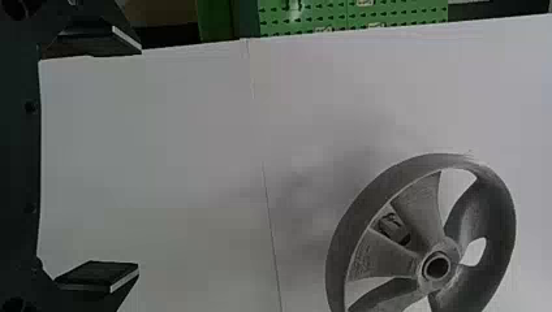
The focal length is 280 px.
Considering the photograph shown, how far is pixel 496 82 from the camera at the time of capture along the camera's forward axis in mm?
443

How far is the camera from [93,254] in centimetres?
40.3

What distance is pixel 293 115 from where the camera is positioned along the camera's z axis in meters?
0.404

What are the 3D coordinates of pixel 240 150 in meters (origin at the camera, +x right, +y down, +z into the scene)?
(-0.050, -0.011, 0.404)

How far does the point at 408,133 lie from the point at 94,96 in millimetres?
450

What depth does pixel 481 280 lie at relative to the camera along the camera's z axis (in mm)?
421

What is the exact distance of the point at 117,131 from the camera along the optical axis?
37.5cm

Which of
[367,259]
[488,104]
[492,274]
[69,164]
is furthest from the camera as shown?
[488,104]

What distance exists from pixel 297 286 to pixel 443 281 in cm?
21.4

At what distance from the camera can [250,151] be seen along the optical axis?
15.99 inches

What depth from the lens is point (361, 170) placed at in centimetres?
43.8

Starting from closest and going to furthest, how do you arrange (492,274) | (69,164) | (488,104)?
(69,164) → (492,274) → (488,104)

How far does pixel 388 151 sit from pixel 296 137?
5.91 inches

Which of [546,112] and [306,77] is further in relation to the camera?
[546,112]

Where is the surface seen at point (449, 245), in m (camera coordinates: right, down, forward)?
(0.225, 0.112, 0.359)

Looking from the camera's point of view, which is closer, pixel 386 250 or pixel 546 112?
pixel 386 250

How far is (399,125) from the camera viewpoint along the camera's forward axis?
0.432m

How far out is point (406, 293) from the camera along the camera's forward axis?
36.3cm

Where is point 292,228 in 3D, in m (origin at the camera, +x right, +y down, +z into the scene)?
(0.027, 0.110, 0.440)

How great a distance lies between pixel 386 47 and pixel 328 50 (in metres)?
0.087

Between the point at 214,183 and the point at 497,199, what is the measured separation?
1.290 feet

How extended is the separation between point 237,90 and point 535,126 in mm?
500
